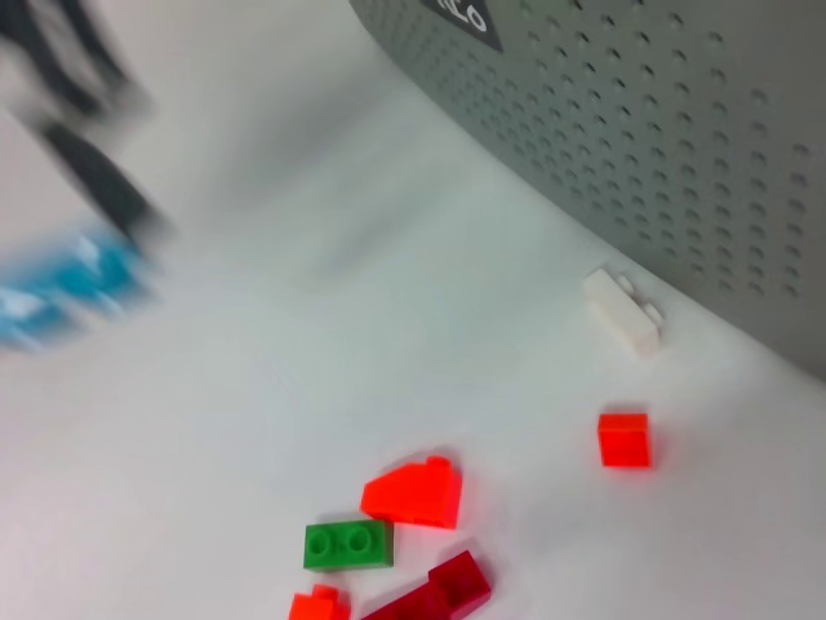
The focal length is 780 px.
Q1. Sweeping the red cube at pixel (624, 429) closer to the small green block at pixel (354, 543): fingers go on which side of the red cube at pixel (624, 429), right or left, in the camera view?
1: right
2: left
A1. 1

Q2. If this photo were rotated 180 degrees, which would then sit nearer the bottom edge, the small green block at pixel (354, 543) or the red cube at pixel (624, 429)?
1: the red cube
2: the small green block
A2. 1

Q3. If the image were displayed upside down on a monitor, which of the small green block at pixel (354, 543) or the red cube at pixel (624, 429) would a viewer see further up the screen?
1: the red cube
2: the small green block
A3. 2

Q4. In a mirror-image copy of this picture, where would the small green block at pixel (354, 543) be relative to the red cube at pixel (624, 429): right or left?
1: right
2: left
A4. 1

